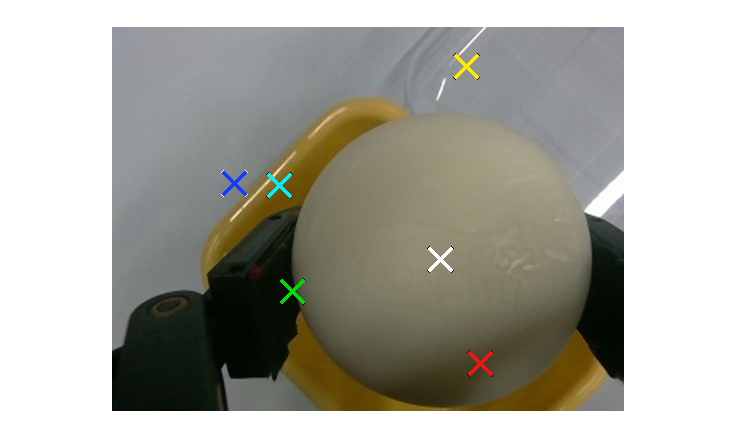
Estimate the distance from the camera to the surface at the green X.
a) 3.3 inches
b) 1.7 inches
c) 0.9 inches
a) 3.3 inches
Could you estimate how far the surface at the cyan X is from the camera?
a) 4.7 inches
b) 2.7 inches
a) 4.7 inches
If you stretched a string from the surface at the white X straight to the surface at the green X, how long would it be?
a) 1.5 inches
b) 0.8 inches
a) 1.5 inches
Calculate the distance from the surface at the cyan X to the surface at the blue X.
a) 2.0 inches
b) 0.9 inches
a) 2.0 inches
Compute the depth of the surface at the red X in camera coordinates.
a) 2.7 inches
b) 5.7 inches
a) 2.7 inches
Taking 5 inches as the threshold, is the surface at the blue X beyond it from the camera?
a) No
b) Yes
b) Yes
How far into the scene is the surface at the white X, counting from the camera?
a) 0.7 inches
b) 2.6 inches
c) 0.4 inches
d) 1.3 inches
b) 2.6 inches
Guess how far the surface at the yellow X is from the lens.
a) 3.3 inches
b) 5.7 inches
b) 5.7 inches
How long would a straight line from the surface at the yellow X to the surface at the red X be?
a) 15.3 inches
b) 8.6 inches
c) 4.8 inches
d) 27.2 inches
c) 4.8 inches
